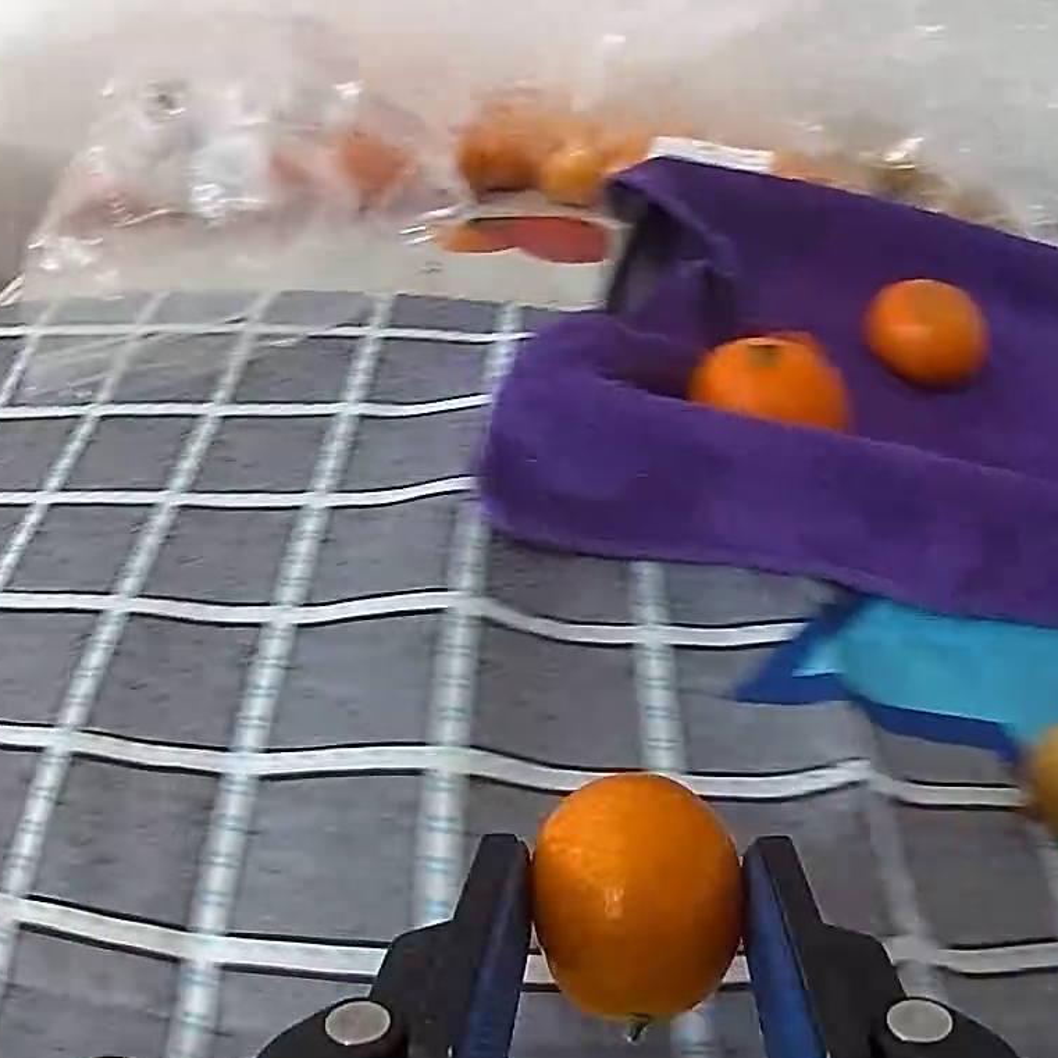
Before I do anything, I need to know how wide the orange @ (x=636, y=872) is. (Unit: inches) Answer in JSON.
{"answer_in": 1.1}
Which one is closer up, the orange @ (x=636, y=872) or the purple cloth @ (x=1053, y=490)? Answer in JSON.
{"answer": "orange"}
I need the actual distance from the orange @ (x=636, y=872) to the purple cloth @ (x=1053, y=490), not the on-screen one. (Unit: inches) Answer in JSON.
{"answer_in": 5.8}
